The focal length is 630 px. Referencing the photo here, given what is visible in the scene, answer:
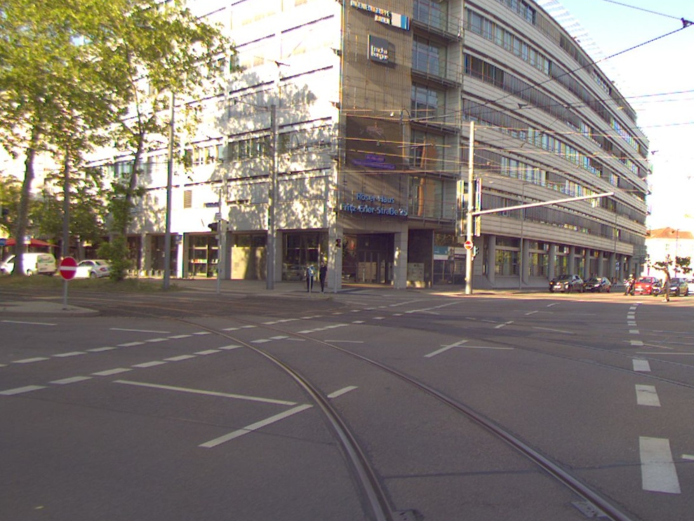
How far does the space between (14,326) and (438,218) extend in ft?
117

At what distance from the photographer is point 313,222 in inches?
1690

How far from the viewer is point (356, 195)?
40651 millimetres

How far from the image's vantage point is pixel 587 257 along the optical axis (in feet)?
224

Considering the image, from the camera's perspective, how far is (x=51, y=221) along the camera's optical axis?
5521 centimetres

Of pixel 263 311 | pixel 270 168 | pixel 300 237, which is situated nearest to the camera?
pixel 263 311

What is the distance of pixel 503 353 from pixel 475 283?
40450mm

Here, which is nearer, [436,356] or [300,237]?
[436,356]

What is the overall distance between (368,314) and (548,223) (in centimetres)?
4190

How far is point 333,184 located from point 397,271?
24.7 feet

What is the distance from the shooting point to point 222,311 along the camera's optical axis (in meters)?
18.9

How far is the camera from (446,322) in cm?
1660

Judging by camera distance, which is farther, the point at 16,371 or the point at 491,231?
the point at 491,231

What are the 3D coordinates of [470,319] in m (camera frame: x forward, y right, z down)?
(17.62, 3.52, 1.61)

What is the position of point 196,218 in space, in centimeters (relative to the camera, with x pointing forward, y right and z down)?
(5251, -1201, -321)

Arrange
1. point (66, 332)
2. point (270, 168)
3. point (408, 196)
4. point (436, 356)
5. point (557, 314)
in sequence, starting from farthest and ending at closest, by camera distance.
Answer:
point (408, 196), point (270, 168), point (557, 314), point (66, 332), point (436, 356)

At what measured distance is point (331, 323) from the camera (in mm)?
15806

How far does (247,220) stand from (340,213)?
9340 millimetres

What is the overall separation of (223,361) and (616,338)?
8.68 m

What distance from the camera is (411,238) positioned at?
161 feet

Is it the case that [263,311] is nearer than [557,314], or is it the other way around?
[263,311]

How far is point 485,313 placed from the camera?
20254 millimetres

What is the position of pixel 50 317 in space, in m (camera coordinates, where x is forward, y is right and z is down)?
(15.86, -7.05, 1.31)
